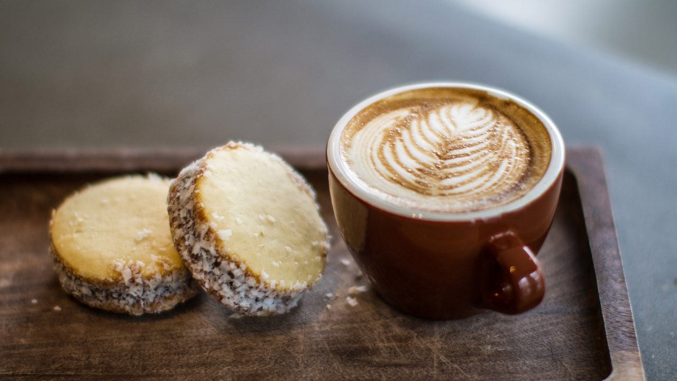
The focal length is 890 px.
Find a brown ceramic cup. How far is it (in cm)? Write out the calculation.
Location: (449, 241)
Edges: (337, 219), (536, 251)
Apparent size = sqrt((536 - 337)^2 + (251 - 219)^2) = 202 px
Actual size: about 7.3 cm
Depth = focal length * actual size / apparent size = 890 * 7.3 / 202 = 32.2 cm
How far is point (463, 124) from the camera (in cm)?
36.1
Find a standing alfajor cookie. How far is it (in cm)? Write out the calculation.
Location: (248, 228)
Edges: (202, 158), (296, 304)
Apparent size = sqrt((296 - 202)^2 + (304 - 158)^2) = 174 px
Actual size: about 6.8 cm
Depth = focal length * actual size / apparent size = 890 * 6.8 / 174 = 34.8 cm
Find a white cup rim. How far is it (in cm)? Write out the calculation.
Location: (445, 216)
Edges: (327, 157), (563, 159)
Apparent size = sqrt((563 - 327)^2 + (159 - 157)^2) = 236 px
Actual size: about 8.7 cm
Depth = focal length * actual size / apparent size = 890 * 8.7 / 236 = 32.8 cm
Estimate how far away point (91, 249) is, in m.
0.36
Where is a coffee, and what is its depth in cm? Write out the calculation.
Location: (445, 151)
Edges: (340, 146), (551, 152)
Apparent size = sqrt((551 - 340)^2 + (152 - 146)^2) = 211 px
Actual size: about 8.2 cm
Depth = focal length * actual size / apparent size = 890 * 8.2 / 211 = 34.6 cm
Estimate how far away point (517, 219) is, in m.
0.32
